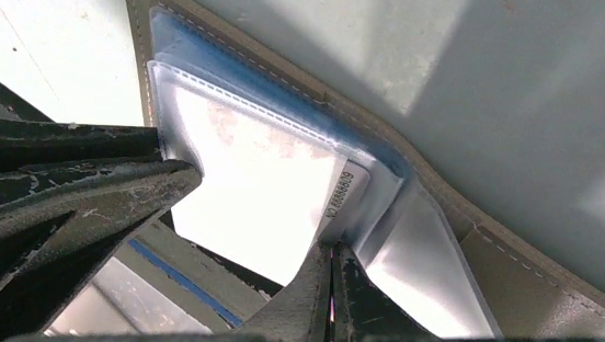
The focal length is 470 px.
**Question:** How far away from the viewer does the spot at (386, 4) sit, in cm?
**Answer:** around 8.5 centimetres

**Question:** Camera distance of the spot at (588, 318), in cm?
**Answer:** around 10.0 centimetres

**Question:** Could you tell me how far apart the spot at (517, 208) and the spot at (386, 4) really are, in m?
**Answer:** around 0.050 metres

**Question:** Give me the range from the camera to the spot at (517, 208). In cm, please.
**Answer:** around 9.7 centimetres

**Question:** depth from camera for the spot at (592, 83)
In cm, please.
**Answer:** around 7.1 centimetres

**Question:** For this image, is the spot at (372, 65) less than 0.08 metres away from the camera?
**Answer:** no

